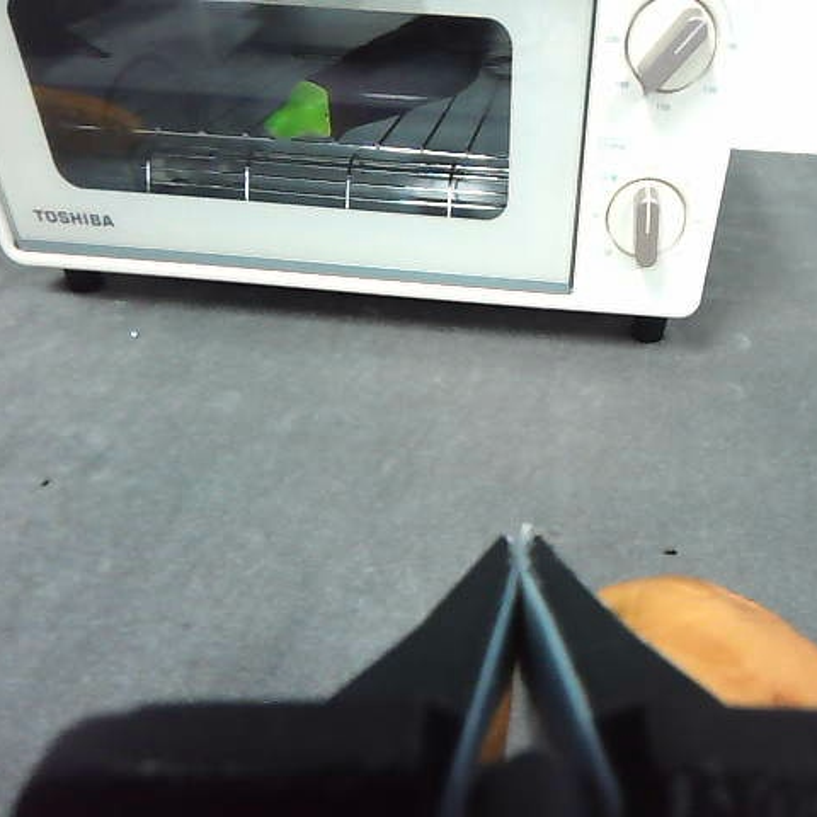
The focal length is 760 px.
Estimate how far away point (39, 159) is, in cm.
36.9
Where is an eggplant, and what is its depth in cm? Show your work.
Pixel: (300, 114)
Edges: (267, 117), (499, 32)
Size in the image = √((499 − 267)² + (117 − 32)²) = 247 px
Real size ≈ 11.3 cm
Depth = focal length × real size ÷ size in the image = 760 × 11.3 ÷ 247 = 34.8 cm
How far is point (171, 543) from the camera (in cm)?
28.2
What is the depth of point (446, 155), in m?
0.354
